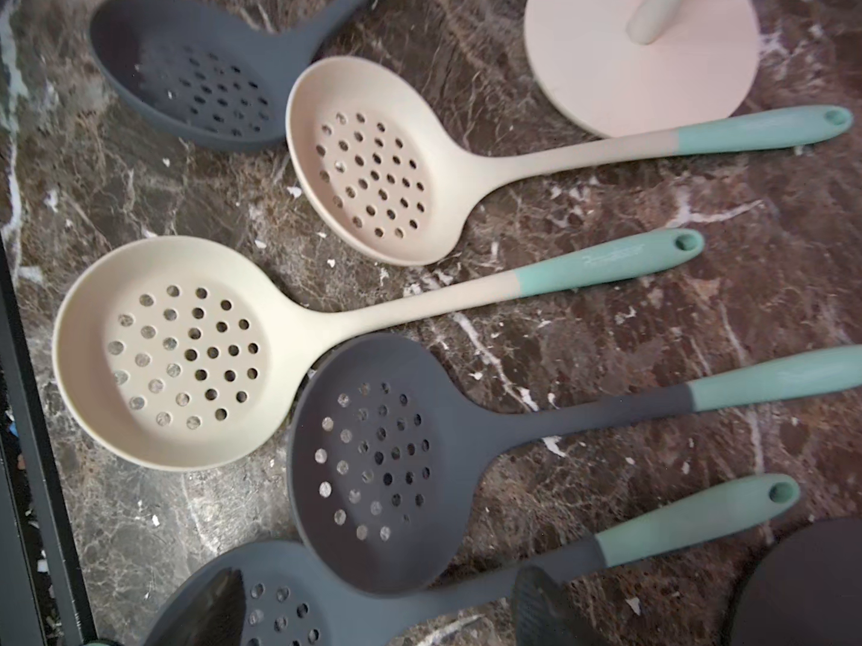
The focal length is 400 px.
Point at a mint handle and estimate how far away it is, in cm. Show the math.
Position in the image: (735, 506)
Edges: (600, 549), (798, 485)
Span in pixels = sqrt((798 - 600)**2 + (549 - 485)**2) = 208 px
Actual span ~ 10.7 cm
Depth = focal length * actual span / span in pixels = 400 * 10.7 / 208 = 20.6 cm
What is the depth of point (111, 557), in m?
0.204
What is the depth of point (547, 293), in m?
0.224
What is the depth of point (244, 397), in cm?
20.8
